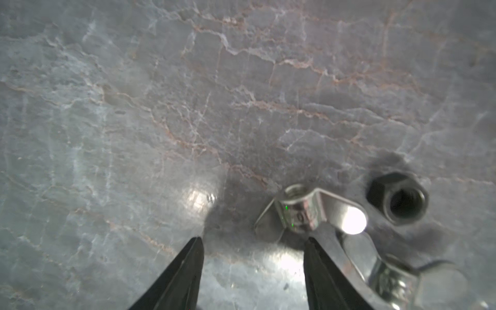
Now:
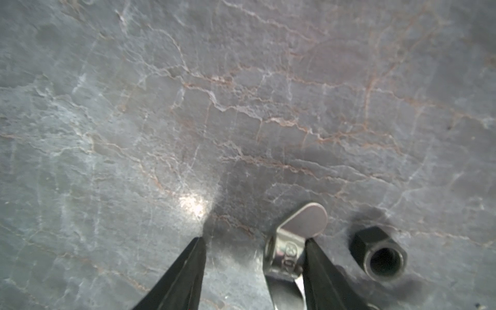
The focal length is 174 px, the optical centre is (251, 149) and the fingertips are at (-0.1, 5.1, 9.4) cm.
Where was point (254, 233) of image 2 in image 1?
[268, 183]
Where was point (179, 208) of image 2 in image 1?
[191, 158]
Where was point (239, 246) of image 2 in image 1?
[253, 197]
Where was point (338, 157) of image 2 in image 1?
[355, 99]
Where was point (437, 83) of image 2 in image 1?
[460, 16]
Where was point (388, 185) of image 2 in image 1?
[407, 128]
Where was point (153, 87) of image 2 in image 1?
[163, 32]
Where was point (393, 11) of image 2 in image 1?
out of view
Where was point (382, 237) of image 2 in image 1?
[403, 177]
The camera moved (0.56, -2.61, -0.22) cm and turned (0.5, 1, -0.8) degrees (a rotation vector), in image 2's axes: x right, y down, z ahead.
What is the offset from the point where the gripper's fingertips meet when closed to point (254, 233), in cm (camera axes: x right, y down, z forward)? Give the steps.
In image 1: (268, 183)
Lens distortion: small
With the camera's turn undone = (268, 183) rotated by (-0.5, -1, 0.8) degrees = (264, 185)
Disparity in y = 185 - 233 = -48 px
Pixels from centre = 185 - 149 = 36 px
Depth = (focal length × move down - pixels from centre × move ahead) / disparity = (174 × (-2.61) - 36 × (-0.22)) / (-48) = (-454.14 - (-7.92)) / (-48) = -446.22 / (-48) = 9.3 cm
Right of the camera ≈ 0.2 cm
Down from the camera ≈ 4.2 cm
From the fingertips = (right, down, depth) - fingertips = (0.2, 4.2, 9.3) - (-0.1, 5.1, 9.4) = (0.3, -0.9, -0.1) cm
Would the fingertips close on that exact spot? yes
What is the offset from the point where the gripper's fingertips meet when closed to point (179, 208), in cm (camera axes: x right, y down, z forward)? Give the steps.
In image 1: (191, 158)
Lens distortion: small
With the camera's turn undone = (191, 158) rotated by (-0.5, -1, 0.8) degrees = (187, 159)
Disparity in y = 159 - 208 = -49 px
Pixels from centre = 159 - 149 = 10 px
Depth = (focal length × move down - pixels from centre × move ahead) / disparity = (174 × (-2.61) - 10 × (-0.22)) / (-49) = (-454.14 - (-2.2)) / (-49) = -451.94 / (-49) = 9.2 cm
Right of the camera ≈ -3.8 cm
Down from the camera ≈ 2.9 cm
From the fingertips = (right, down, depth) - fingertips = (-3.8, 2.9, 9.2) - (-0.1, 5.1, 9.4) = (-3.7, -2.2, -0.2) cm
Would the fingertips close on that exact spot? no
